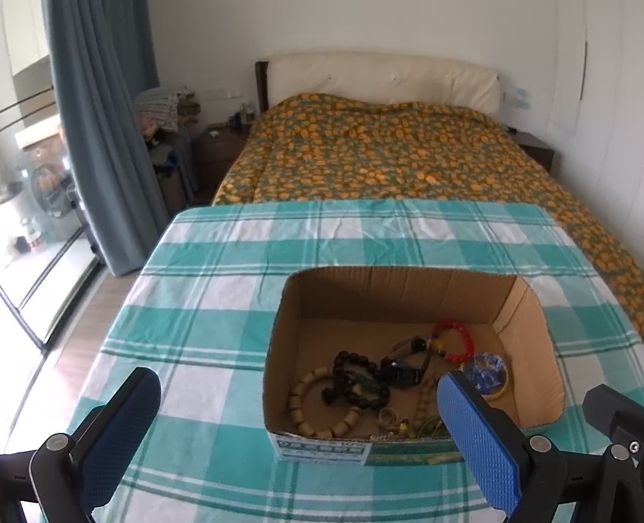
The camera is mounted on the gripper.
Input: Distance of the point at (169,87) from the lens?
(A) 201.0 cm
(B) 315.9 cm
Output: A
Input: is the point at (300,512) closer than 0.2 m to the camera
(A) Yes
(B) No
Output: B
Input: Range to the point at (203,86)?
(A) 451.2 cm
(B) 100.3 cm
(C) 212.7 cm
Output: C
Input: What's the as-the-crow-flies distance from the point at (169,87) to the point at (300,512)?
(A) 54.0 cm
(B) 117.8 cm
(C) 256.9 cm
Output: C
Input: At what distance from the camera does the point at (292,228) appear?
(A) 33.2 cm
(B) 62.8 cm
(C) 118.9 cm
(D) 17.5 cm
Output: B
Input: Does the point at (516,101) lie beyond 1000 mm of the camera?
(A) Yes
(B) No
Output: A
